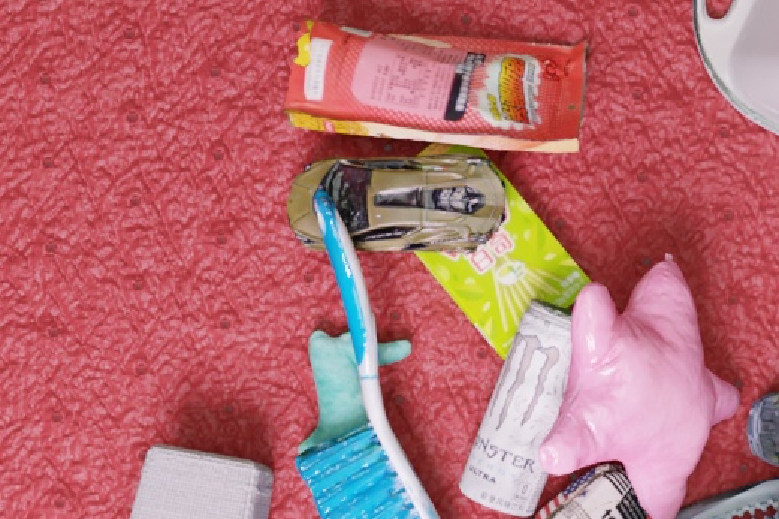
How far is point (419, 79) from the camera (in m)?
0.940
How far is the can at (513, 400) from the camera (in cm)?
96.7
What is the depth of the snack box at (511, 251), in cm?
100.1
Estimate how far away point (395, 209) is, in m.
0.947
